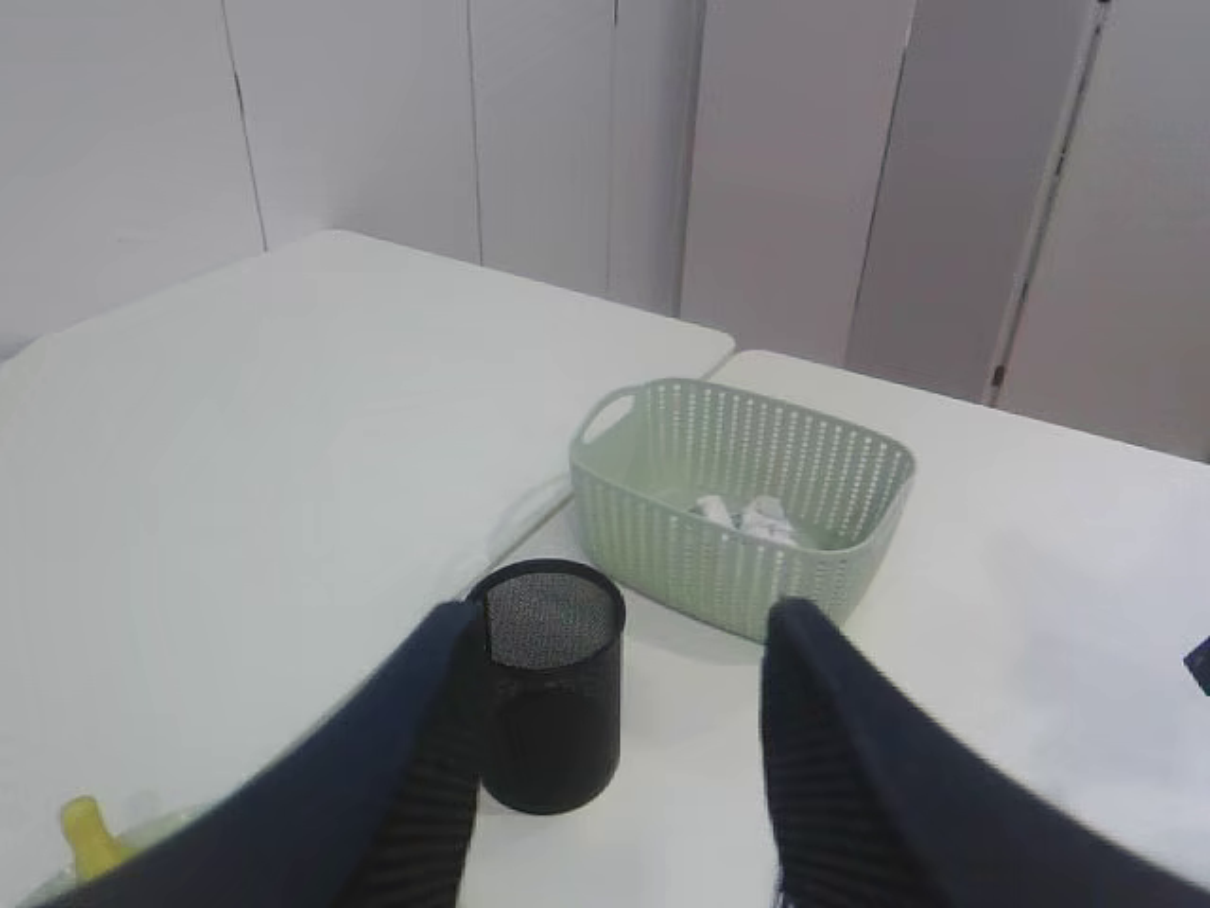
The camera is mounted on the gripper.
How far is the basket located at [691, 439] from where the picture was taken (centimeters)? 71.3 centimeters
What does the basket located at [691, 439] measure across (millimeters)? 210 millimeters
